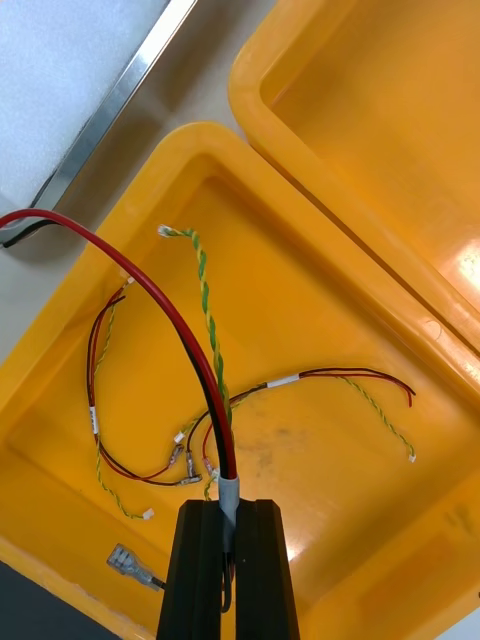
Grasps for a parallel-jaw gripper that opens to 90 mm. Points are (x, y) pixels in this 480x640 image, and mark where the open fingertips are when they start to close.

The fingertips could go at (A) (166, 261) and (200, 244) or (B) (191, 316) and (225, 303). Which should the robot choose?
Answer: B

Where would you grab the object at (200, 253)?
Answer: [[181, 290], [226, 277]]

